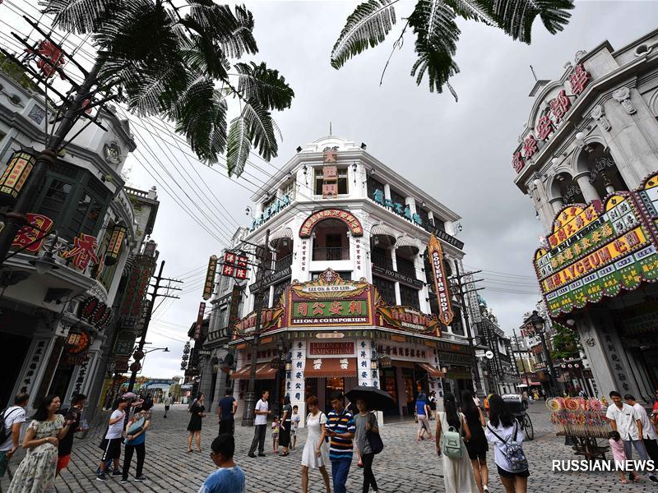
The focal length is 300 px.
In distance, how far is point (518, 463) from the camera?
401 cm

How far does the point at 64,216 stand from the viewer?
11.2 meters

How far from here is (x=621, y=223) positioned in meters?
8.30

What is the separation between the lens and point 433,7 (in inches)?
93.2

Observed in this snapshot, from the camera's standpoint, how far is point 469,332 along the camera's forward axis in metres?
20.8

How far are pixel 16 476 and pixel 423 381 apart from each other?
2081 centimetres

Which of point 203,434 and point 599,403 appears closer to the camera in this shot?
point 599,403

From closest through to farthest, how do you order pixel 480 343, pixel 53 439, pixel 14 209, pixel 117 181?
pixel 14 209
pixel 53 439
pixel 117 181
pixel 480 343

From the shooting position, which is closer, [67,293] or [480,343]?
[67,293]

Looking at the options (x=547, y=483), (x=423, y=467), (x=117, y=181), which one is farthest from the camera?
(x=117, y=181)

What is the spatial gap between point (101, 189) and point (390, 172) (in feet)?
63.9

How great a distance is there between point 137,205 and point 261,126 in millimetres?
22658

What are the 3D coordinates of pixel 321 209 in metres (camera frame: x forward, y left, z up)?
(21.12, 0.52, 2.65)

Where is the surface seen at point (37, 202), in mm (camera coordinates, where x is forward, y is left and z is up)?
(10898, 10437, 1580)

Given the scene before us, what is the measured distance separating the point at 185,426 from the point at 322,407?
7.92 m

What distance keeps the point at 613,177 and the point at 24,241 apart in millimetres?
20853

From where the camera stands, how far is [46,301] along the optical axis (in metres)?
11.3

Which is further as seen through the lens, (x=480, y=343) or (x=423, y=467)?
(x=480, y=343)

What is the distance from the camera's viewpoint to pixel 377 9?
259 centimetres

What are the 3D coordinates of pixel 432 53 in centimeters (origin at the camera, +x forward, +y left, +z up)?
(251, -88, 163)

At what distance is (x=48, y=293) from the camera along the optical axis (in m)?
11.3

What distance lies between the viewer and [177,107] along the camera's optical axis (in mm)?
3981

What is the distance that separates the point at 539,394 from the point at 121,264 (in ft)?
219
